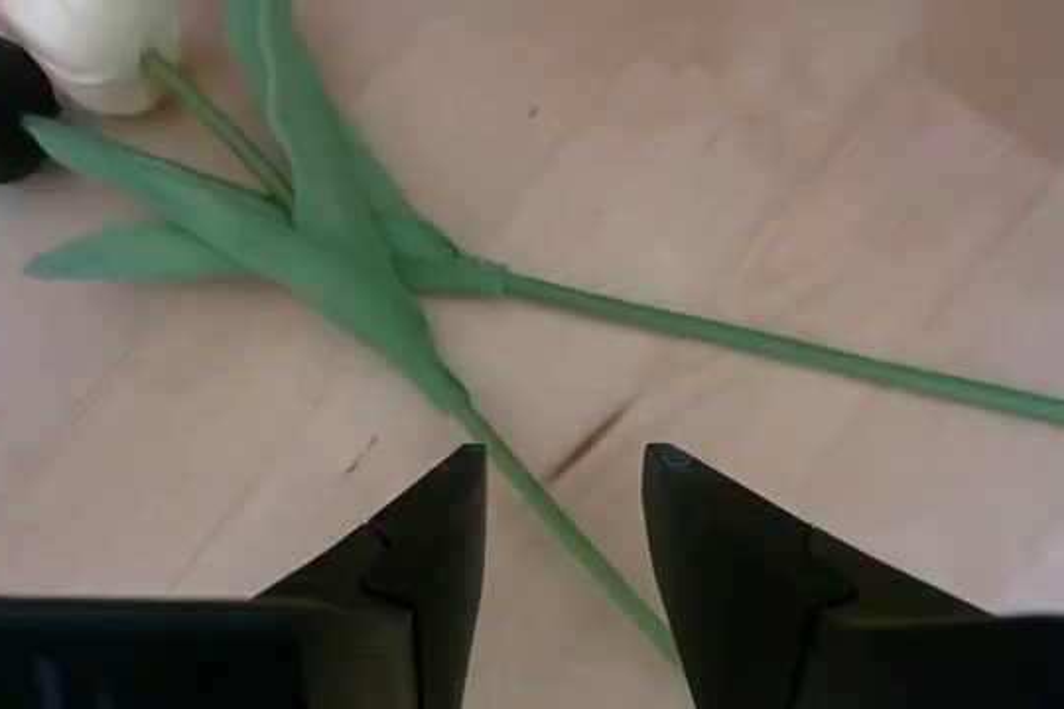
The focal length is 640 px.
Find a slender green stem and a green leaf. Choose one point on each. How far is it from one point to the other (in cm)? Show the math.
Slender green stem: at (531, 491), depth ≈ 14.4 cm
Green leaf: at (136, 253), depth ≈ 14.0 cm
Gap in the image plane ≈ 10.2 cm
Depth gap = 14.4 − 14.0 = 0.4 cm
Straight-line distance = √(gap in the image plane² + depth gap²) = √(10.2² + 0.4²) = 10.2 cm
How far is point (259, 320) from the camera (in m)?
0.153
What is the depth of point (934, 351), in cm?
14.9
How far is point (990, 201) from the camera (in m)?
0.154
